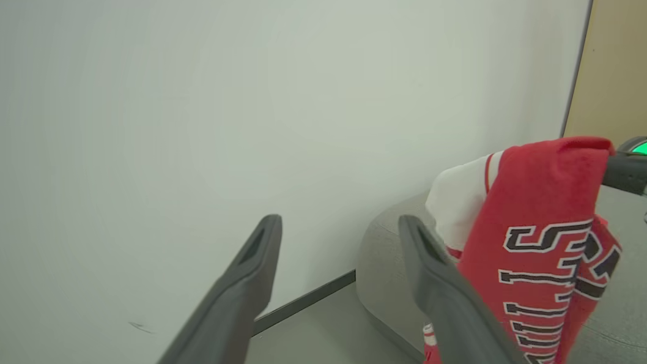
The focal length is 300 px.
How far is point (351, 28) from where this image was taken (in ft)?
2.50

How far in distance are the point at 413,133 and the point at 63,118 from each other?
2.888ft

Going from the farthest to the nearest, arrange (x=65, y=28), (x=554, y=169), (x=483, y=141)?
(x=483, y=141) → (x=65, y=28) → (x=554, y=169)

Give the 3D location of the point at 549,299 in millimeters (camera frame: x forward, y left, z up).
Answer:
(232, -196, -102)

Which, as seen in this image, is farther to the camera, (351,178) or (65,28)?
(351,178)

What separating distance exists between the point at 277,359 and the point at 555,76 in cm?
179.6

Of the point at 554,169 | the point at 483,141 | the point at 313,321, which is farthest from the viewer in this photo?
the point at 483,141

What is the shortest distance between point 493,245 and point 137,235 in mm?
652

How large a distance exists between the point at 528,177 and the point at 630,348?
0.34m

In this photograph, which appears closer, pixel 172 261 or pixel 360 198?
pixel 172 261

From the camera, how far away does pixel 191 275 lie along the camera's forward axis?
70.1 centimetres

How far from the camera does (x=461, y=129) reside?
1.13m

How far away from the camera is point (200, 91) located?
627 mm

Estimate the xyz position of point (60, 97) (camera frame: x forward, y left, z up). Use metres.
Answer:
(0.515, 0.439, 0.141)

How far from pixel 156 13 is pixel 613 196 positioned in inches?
40.90

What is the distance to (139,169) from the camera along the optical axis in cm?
60.0

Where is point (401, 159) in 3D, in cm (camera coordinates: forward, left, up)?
(99.1, -26.3, 7.4)

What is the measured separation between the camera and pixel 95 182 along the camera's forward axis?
0.56 metres

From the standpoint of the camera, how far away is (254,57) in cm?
66.4

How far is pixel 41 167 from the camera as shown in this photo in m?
0.52

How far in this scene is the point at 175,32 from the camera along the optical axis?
577mm

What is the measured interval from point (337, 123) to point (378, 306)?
48.4 centimetres

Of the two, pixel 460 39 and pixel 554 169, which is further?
pixel 460 39
